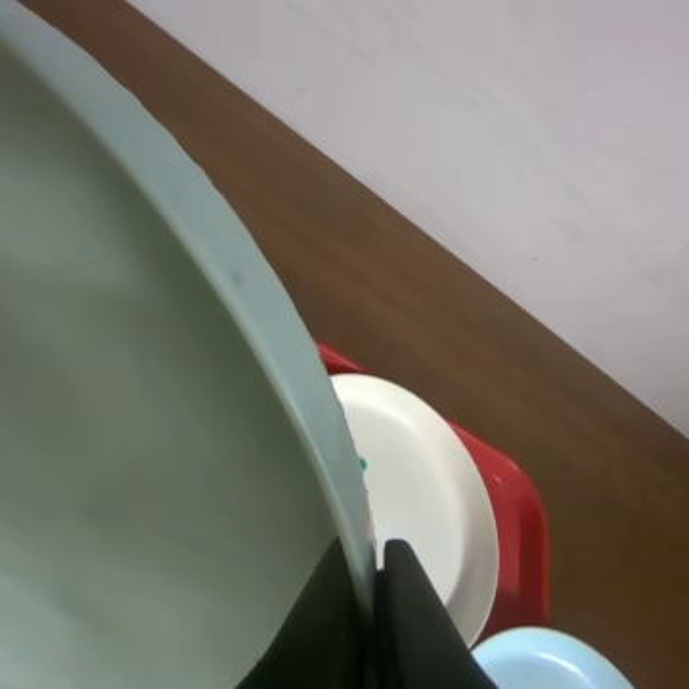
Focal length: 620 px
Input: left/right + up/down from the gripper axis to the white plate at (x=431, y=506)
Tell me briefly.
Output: Move 4.2cm to the right and 21.0cm down.
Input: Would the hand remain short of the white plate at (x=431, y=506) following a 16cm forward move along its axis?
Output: yes
